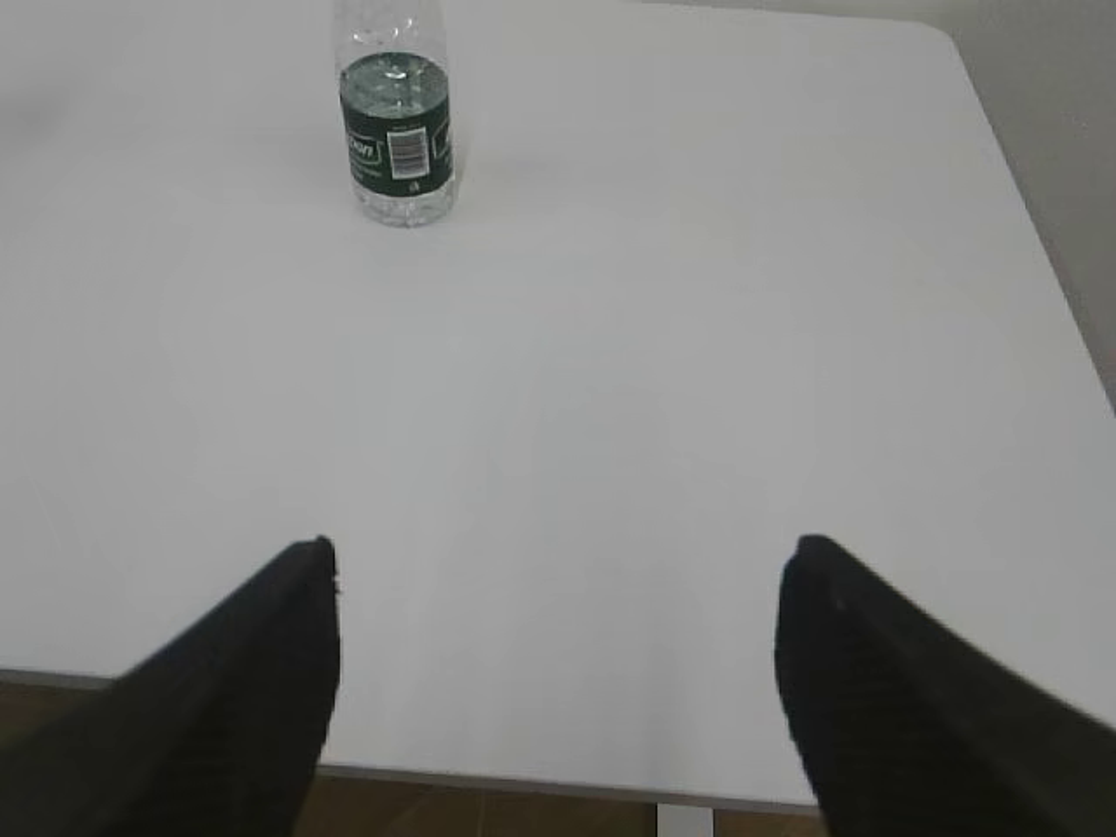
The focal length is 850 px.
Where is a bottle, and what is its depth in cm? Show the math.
Pixel: (396, 119)
Edges: (342, 117), (451, 105)
Size in pixels = √((451 - 342)² + (117 - 105)²) = 110 px
True size ≈ 5.4 cm
Distance = focal length × true size / size in pixels = 850 × 5.4 / 110 = 41.7 cm
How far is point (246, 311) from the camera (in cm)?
42.4
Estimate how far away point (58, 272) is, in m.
0.430
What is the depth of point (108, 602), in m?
0.330
